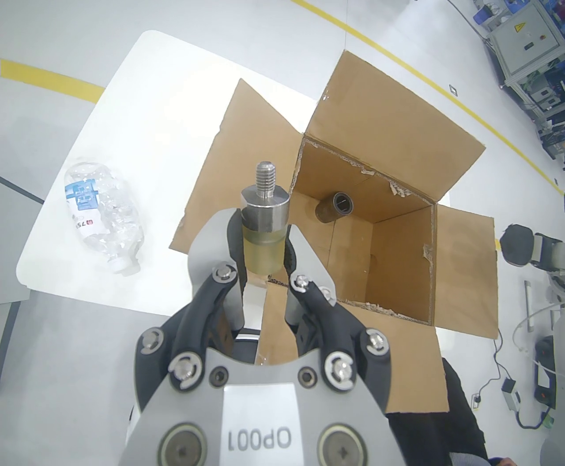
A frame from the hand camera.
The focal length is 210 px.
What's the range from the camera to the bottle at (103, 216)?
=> around 314 millimetres
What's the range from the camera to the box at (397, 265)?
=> around 432 millimetres
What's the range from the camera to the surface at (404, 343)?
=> around 290 millimetres
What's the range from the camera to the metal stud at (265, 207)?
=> around 114 millimetres
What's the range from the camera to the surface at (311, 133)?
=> around 326 millimetres
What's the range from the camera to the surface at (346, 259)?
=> around 486 millimetres
